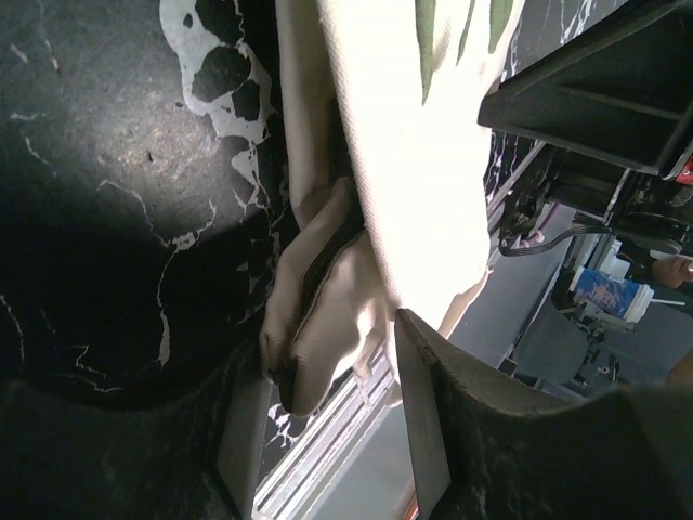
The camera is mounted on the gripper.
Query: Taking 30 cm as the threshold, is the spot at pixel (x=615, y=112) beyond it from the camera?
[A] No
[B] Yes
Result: A
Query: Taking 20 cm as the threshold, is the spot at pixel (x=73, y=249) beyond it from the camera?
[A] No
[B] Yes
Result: A
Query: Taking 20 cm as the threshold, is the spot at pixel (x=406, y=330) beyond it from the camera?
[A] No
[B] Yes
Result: A
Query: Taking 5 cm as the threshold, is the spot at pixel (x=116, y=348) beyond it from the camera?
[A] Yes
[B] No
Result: A
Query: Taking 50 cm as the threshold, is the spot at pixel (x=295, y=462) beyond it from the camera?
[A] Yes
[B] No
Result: B
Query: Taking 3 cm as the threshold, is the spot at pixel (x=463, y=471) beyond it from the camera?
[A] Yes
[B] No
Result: A
